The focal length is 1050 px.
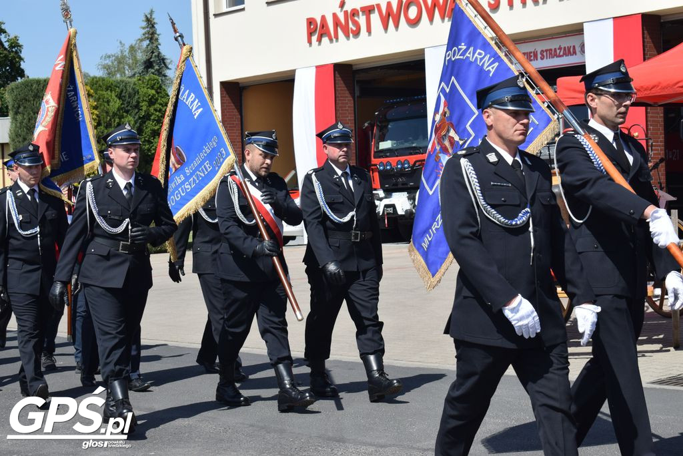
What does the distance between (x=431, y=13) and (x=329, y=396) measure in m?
17.2

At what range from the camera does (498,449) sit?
5770 mm

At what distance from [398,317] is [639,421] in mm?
6896

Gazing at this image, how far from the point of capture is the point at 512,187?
4.61 meters

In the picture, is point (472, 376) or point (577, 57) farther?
point (577, 57)

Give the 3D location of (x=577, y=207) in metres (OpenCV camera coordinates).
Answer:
(1.16, -0.10, 5.16)

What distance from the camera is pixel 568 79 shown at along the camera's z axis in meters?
11.2

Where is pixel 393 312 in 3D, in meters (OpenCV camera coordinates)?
(0.60, 0.98, 12.17)

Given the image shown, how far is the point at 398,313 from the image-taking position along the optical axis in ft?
39.5

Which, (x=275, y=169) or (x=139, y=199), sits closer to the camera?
(x=139, y=199)

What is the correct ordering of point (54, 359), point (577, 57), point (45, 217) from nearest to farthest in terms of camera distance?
point (45, 217) < point (54, 359) < point (577, 57)

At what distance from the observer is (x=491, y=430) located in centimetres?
622

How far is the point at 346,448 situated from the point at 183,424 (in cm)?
139

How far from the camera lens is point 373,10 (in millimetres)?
24906

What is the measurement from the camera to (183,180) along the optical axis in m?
8.16

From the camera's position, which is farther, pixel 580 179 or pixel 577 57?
pixel 577 57

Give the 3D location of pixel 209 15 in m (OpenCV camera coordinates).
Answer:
(-3.60, -5.82, 28.69)

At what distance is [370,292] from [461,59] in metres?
1.74

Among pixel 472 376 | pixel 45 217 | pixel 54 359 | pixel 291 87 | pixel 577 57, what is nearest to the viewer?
pixel 472 376

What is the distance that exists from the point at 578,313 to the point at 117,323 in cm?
327

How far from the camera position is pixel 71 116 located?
31.0 feet

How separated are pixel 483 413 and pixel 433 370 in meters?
3.81

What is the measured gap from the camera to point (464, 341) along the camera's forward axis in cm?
462
